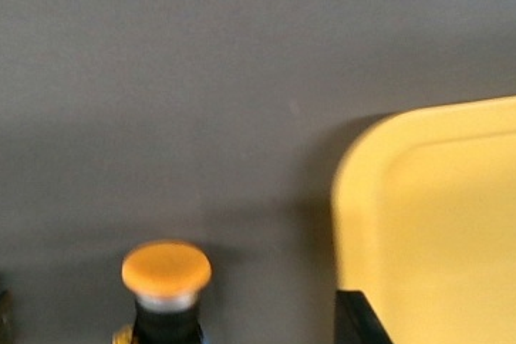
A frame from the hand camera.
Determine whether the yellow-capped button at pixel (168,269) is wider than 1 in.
yes
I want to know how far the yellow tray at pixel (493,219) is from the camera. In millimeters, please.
252 mm
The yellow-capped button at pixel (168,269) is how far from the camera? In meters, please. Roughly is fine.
0.24 m
